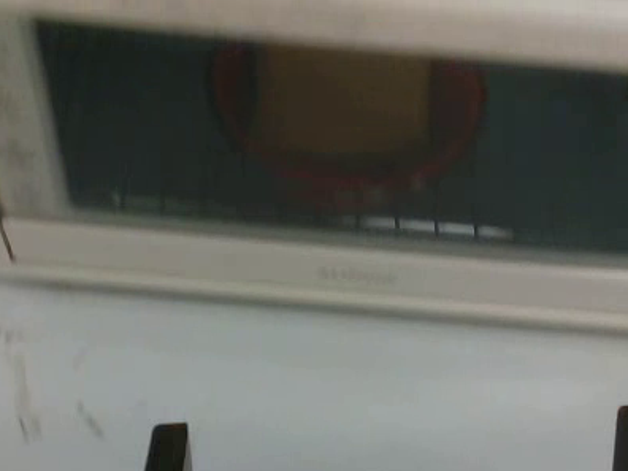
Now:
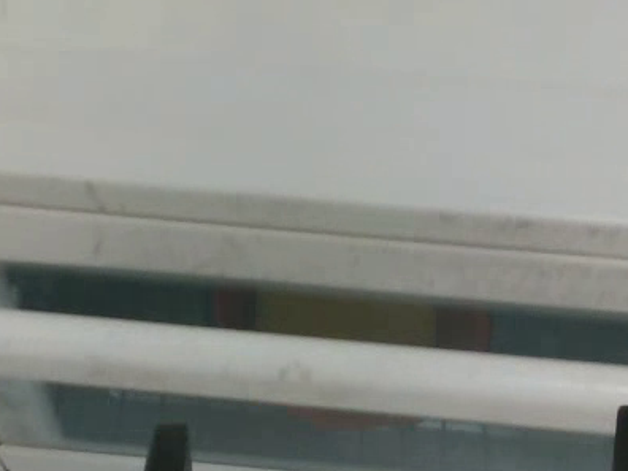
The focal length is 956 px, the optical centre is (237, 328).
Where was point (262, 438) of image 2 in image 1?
[264, 206]
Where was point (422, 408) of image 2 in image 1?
[437, 38]
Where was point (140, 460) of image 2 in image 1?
[145, 235]
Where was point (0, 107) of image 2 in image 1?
out of view
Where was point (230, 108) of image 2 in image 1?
out of view
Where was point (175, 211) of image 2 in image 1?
out of view
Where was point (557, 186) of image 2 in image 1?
out of view
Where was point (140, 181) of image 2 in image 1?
out of view
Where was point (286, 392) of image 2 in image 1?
[307, 20]
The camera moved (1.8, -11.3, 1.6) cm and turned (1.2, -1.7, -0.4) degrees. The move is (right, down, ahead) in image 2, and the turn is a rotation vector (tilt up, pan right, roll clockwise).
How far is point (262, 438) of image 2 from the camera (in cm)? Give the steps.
Same point in image 1: (264, 206)
Lens distortion: small
Without the rotation = (264, 206) rotated by (-1.2, 1.7, 0.4) degrees = (293, 226)
Parallax in y = 226 − 438 = -212 px
Pixels from centre = 226 − 328 = -102 px
Depth = (focal length × move down − pixels from centre × move ahead) / parallax = (956 × (-11.3) − (-102) × 1.6) / (-212) = (-10802.8 − (-163.2)) / (-212) = -10639.6 / (-212) = 50.2 cm
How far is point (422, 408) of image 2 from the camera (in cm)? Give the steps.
Same point in image 1: (437, 38)
Lens distortion: small
Without the rotation = (437, 38) rotated by (-1.2, 1.7, 0.4) degrees = (467, 59)
Parallax in y = 59 − 408 = -349 px
Pixels from centre = 59 − 328 = -269 px
Depth = (focal length × move down − pixels from centre × move ahead) / parallax = (956 × (-11.3) − (-269) × 1.6) / (-349) = (-10802.8 − (-430.4)) / (-349) = -10372.4 / (-349) = 29.7 cm
